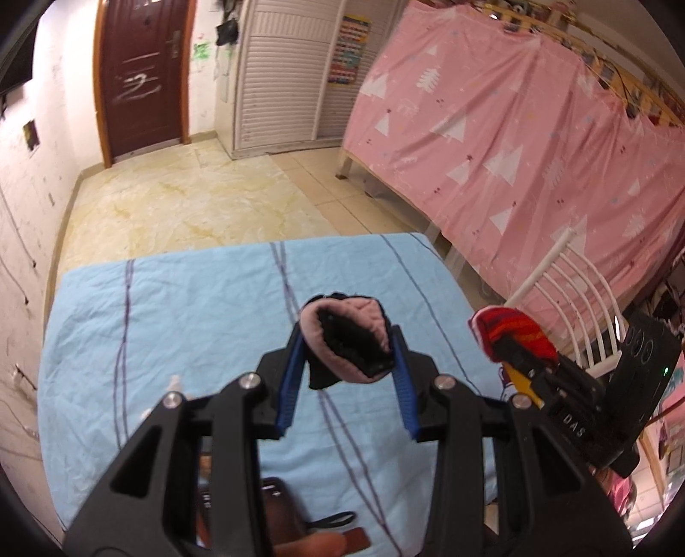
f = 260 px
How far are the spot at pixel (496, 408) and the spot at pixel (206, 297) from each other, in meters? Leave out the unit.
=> 0.286
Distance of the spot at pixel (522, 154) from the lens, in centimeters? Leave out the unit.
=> 99.9
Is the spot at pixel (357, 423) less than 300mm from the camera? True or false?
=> True
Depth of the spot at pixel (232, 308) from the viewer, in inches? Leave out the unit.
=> 10.5
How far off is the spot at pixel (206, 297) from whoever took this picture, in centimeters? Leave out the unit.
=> 26.5
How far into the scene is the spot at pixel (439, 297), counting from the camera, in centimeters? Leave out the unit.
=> 34.9
